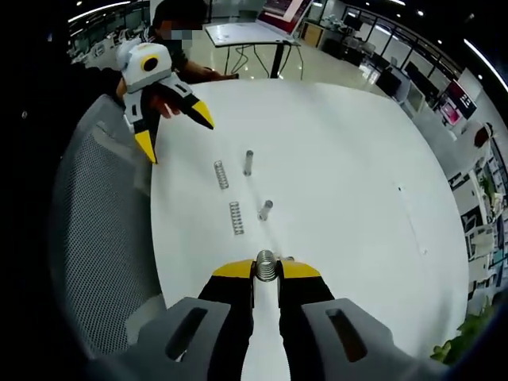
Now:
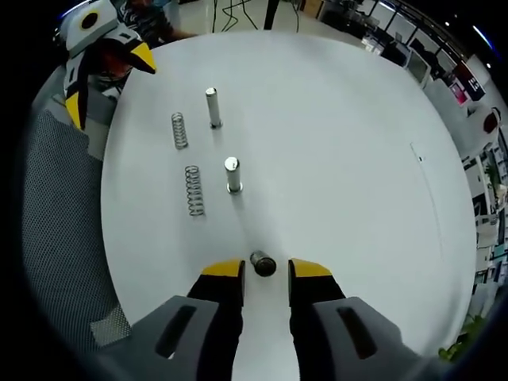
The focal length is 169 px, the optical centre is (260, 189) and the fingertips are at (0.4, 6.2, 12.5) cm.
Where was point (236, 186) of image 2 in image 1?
[265, 216]
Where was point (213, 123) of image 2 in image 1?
[247, 171]
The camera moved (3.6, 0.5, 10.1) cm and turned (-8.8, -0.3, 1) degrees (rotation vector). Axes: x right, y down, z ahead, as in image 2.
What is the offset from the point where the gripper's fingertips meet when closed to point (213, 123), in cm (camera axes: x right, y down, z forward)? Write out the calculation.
Same point in image 1: (247, 171)
Lens distortion: too large to triangulate
Depth ≈ 19.1 cm
Right of the camera ≈ -5.8 cm
Down from the camera ≈ -8.1 cm
Offset = (right, down, depth) - fingertips = (-5.8, -8.1, 19.1) - (0.4, 6.2, 12.5) = (-6.2, -14.3, 6.6) cm
If I closed now, would that point be between the fingertips? no
